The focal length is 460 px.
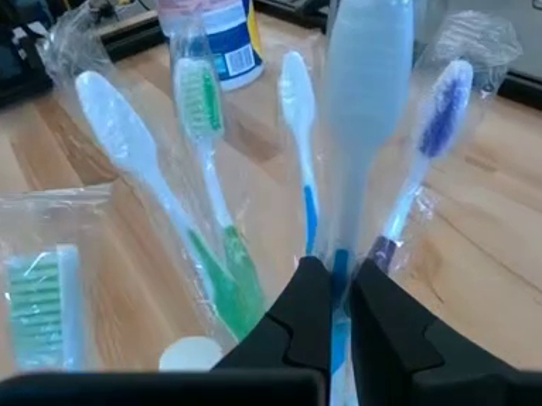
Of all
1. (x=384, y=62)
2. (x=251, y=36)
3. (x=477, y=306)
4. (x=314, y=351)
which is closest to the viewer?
(x=314, y=351)

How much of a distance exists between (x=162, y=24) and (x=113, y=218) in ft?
0.770

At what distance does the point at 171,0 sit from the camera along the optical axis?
0.468 m

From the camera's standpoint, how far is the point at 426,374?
5.7 cm

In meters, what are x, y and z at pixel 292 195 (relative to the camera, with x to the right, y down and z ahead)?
(0.018, -0.006, 0.372)

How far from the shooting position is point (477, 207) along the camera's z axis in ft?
1.067

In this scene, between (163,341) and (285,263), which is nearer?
(163,341)

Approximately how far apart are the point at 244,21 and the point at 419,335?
1.590 ft

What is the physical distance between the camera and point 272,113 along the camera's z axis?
47.7cm

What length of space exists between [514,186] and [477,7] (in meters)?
3.035

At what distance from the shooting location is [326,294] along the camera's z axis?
0.276 feet

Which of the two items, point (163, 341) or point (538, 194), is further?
point (538, 194)

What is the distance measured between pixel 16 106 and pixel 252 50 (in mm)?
323

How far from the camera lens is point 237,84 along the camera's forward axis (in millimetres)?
529

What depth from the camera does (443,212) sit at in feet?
1.075

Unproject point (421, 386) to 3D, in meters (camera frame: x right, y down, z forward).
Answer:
(0.018, 0.022, 0.055)

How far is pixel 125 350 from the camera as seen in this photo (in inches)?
11.36

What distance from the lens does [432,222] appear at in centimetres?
32.3

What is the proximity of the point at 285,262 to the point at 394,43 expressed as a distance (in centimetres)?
23.7

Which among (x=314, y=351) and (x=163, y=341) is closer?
(x=314, y=351)

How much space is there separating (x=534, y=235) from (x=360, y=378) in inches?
10.42

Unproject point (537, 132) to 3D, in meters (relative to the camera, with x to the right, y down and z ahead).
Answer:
(0.227, -0.060, 0.379)

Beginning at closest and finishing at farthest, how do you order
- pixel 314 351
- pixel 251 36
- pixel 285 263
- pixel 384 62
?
1. pixel 314 351
2. pixel 384 62
3. pixel 285 263
4. pixel 251 36
